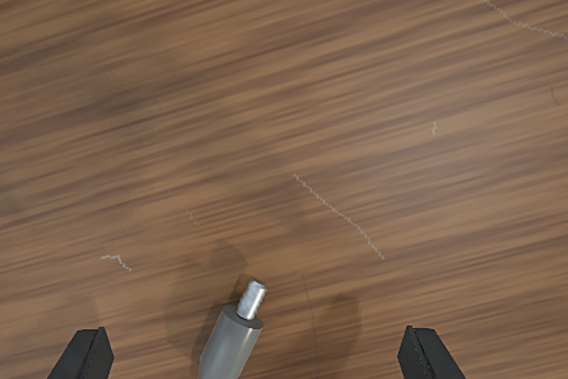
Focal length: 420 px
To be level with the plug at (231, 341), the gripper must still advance 9 millimeters.
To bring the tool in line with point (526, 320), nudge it right.
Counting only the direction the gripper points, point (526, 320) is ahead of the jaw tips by 18 millimeters.
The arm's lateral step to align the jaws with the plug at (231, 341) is 6 millimeters left.
